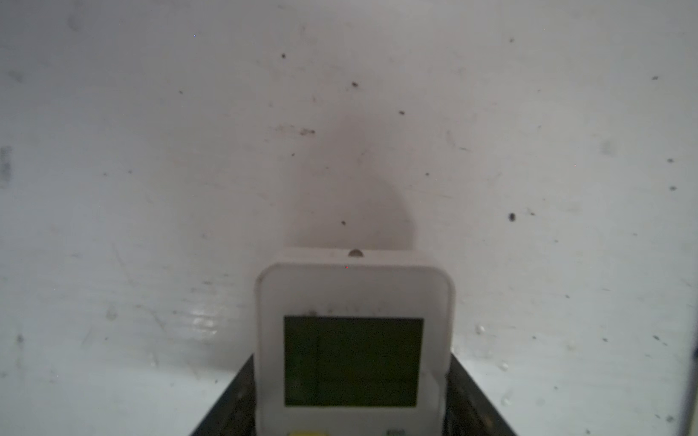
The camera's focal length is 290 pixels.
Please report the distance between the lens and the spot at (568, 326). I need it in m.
approximately 0.109 m
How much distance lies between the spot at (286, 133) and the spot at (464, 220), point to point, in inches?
approximately 2.5 in
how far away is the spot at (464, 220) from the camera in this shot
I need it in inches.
approximately 3.8 in
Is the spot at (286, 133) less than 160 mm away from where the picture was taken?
yep
